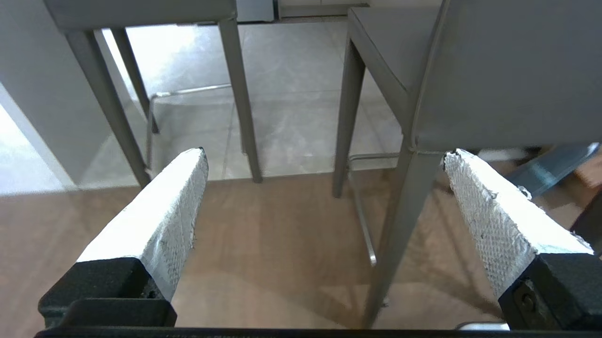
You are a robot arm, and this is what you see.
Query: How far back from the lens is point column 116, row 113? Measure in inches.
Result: About 30.4in.
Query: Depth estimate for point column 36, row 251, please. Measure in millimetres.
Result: I'd estimate 848mm.
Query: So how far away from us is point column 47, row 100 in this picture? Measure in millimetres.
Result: Roughly 930mm from the viewpoint.
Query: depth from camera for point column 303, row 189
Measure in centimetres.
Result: 101.8cm or so.
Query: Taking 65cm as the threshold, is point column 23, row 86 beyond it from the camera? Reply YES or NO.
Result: YES
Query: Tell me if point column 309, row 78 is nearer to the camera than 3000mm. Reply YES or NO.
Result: YES
